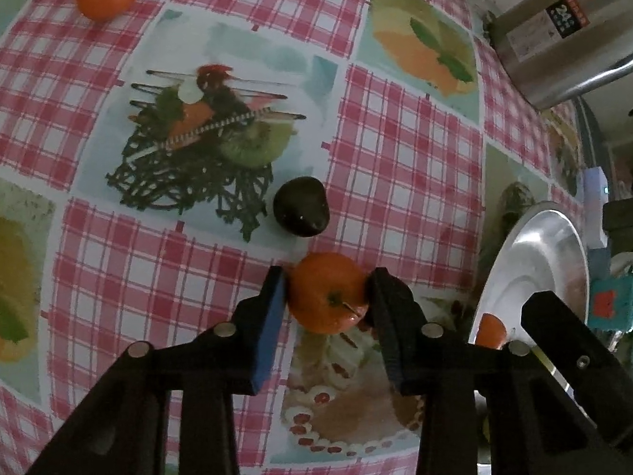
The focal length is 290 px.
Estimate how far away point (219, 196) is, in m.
0.128
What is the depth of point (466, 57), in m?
0.217
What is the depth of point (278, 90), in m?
0.147
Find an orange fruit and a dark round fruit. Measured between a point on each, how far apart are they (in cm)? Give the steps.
Orange fruit: at (326, 284), depth ≈ 11.1 cm
Dark round fruit: at (302, 210), depth ≈ 12.3 cm
Offset across the image ≈ 3.0 cm
Depth offset = 12.3 - 11.1 = 1.2 cm
Total distance = √(offset across the image² + depth offset²) = √(3.0² + 1.2²) = 3.2 cm
